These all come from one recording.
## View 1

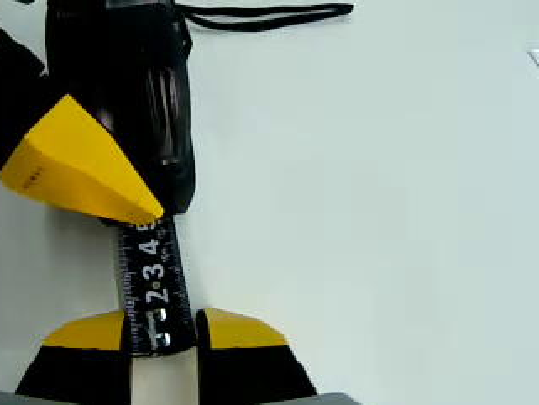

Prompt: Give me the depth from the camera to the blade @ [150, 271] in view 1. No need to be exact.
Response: Approximately 117 mm.

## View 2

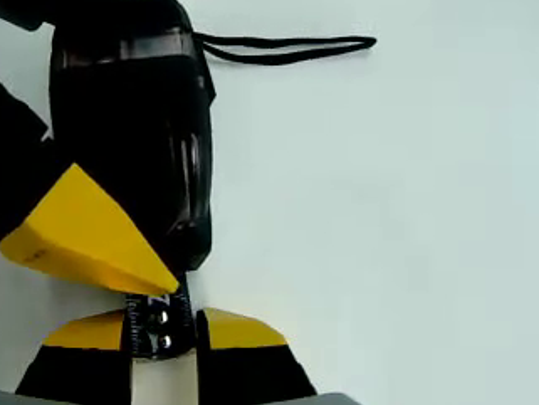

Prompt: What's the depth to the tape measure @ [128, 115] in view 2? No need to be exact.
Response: Roughly 79 mm from the viewpoint.

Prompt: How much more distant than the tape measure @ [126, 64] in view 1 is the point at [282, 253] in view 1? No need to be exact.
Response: It's 62 mm deeper.

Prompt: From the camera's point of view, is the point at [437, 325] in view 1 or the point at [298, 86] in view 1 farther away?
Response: Looks like the point at [298, 86] in view 1.

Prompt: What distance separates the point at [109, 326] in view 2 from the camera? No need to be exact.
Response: That's 88 mm.

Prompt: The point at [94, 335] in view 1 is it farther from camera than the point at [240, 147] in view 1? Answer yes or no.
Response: No.

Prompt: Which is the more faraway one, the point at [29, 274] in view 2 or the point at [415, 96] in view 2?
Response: The point at [415, 96] in view 2 is the farther one.

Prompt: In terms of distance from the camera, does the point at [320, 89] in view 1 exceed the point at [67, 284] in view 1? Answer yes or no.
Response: Yes.

